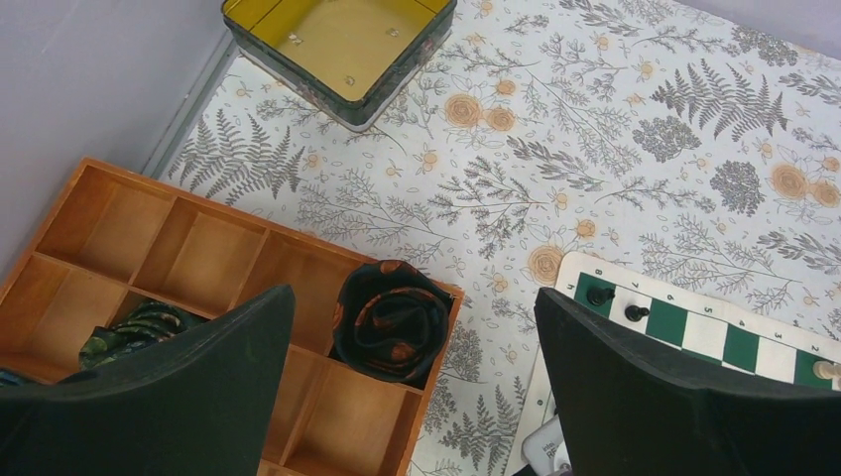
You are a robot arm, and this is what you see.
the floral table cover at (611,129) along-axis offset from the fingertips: 30.3 cm
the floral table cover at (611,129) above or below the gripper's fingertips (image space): above
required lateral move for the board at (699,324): right
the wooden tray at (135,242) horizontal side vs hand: left
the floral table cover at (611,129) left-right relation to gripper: right
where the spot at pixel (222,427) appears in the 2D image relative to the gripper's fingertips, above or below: below
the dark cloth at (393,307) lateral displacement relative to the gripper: left by 2.1 cm
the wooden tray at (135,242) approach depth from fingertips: 16.7 cm
